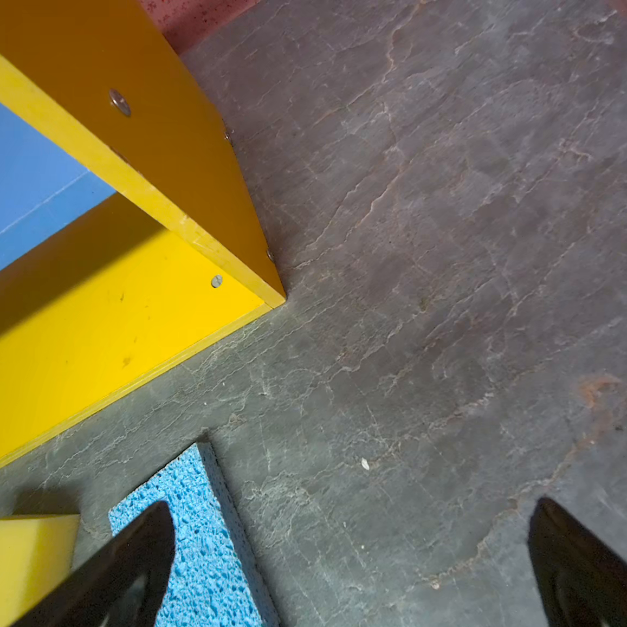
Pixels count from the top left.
In the hand cam, gripper up or down to aim squarely at the blue sponge at (217, 613)?
[A] up
[B] down
B
What's the offset between my fingertips and the yellow sponge at (14, 554), per axis of my own frame?
[A] right 8.4 in, up 5.6 in, forward 3.2 in
[B] right 8.4 in, down 5.6 in, forward 3.2 in
[C] left 8.4 in, down 5.6 in, forward 3.2 in
[D] left 8.4 in, up 5.6 in, forward 3.2 in
C
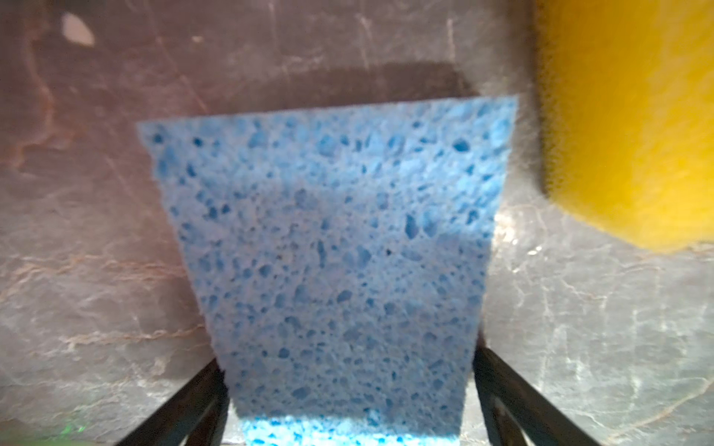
In the hand cam, gripper up or down to aim squarely at the yellow sponge at (623, 152)?
[A] up
[B] down
A
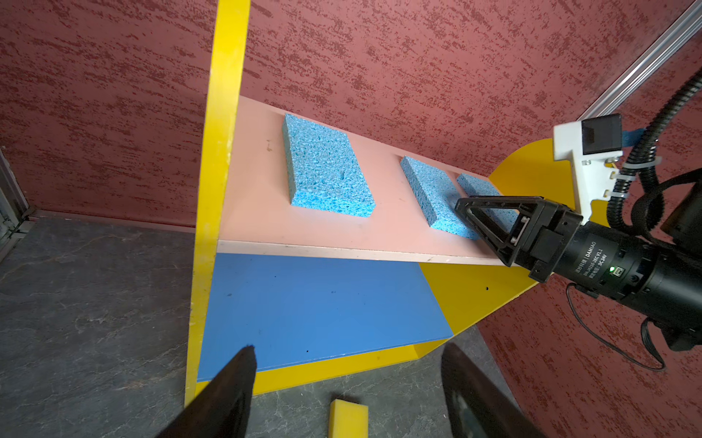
In the hand cam, gripper up or down to aim squarely at the blue sponge at (327, 184)?
[A] up
[B] down
A
